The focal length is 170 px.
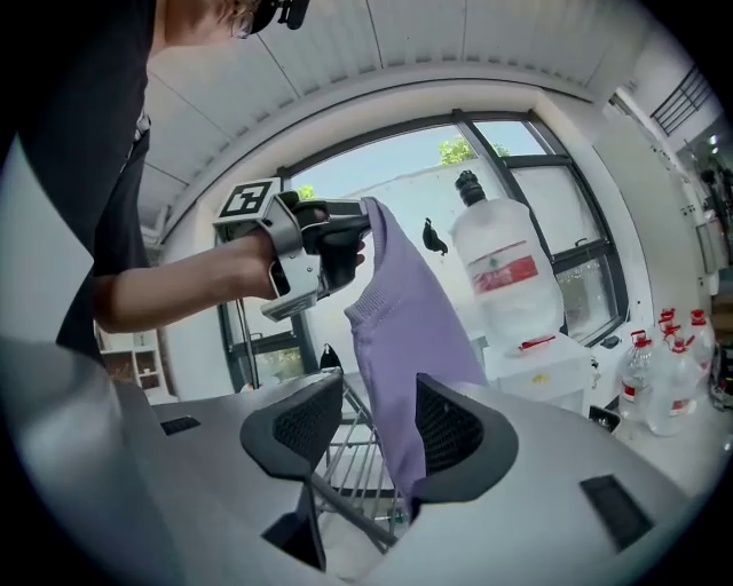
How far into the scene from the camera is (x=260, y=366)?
4.210ft

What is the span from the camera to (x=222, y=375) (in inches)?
45.41

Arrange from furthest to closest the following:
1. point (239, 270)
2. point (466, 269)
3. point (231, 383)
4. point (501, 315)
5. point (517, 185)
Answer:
point (231, 383)
point (517, 185)
point (466, 269)
point (501, 315)
point (239, 270)

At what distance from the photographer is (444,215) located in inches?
42.29

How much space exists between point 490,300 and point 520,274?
11.1cm

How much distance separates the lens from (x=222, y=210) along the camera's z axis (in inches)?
5.45

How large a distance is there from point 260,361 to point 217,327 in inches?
21.10

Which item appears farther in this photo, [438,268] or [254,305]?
[254,305]

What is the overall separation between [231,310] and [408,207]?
1754 millimetres

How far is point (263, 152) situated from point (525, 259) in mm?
1868

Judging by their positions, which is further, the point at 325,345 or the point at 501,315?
the point at 325,345

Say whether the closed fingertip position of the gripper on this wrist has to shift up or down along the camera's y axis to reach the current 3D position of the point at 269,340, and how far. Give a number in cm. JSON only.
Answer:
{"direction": "down", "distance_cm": 31.9}

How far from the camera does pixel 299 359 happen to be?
1.200 metres

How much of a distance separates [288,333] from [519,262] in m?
1.332

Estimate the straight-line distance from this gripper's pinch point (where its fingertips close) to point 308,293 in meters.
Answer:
0.089

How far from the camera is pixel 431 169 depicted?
3.660 ft

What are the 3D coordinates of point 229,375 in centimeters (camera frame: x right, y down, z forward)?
(-134.6, 77.1, 121.7)

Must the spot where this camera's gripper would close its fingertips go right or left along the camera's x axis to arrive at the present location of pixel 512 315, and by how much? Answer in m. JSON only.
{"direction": "right", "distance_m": 0.376}

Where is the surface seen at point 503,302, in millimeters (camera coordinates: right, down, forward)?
(347, 29, 411)

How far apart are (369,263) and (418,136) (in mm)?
1228

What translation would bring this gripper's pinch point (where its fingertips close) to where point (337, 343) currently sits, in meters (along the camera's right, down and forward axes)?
(-0.261, 0.306, 1.049)

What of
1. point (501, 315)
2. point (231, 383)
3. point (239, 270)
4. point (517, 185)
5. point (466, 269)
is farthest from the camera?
point (231, 383)

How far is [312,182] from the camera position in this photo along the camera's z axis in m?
1.320

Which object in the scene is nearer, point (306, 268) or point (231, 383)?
point (306, 268)

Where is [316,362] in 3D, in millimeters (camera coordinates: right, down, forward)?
(-412, 486, 1117)

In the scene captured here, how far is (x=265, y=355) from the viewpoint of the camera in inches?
50.06

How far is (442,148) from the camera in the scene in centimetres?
113.3
